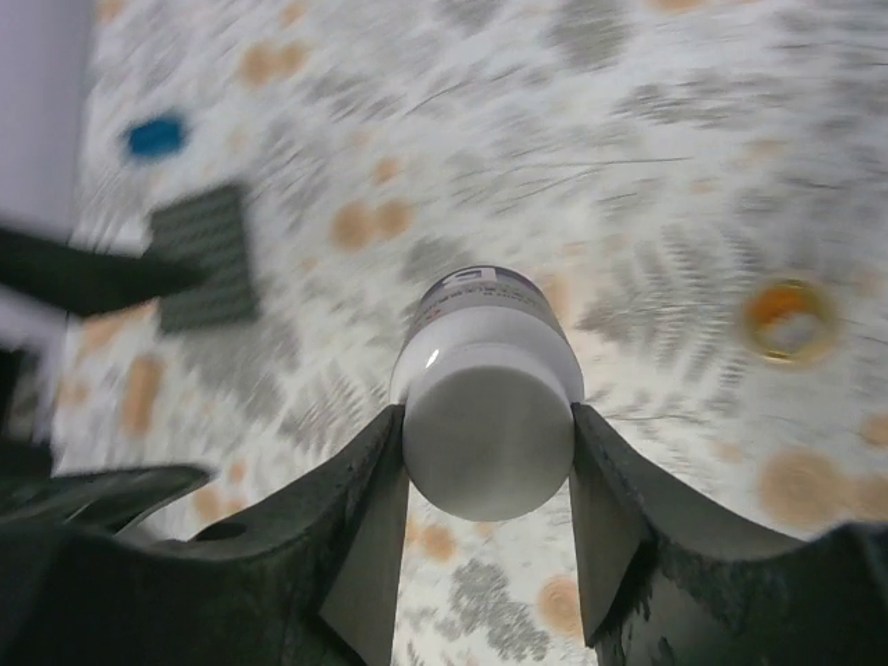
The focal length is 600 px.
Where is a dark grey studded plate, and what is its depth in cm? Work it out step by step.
Position in the image: (199, 225)
Edge pixels: (191, 198), (209, 325)
Size in pixels = sqrt((209 - 191)^2 + (325 - 198)^2) = 128 px
Real size: about 12.0 cm
Depth = focal length * real size / size in pixels = 600 * 12.0 / 128 = 56.2 cm
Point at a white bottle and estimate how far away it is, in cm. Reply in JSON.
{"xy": [489, 385], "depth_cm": 12.9}
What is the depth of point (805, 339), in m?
0.342
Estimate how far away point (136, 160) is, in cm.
58.2
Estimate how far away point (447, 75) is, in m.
0.440
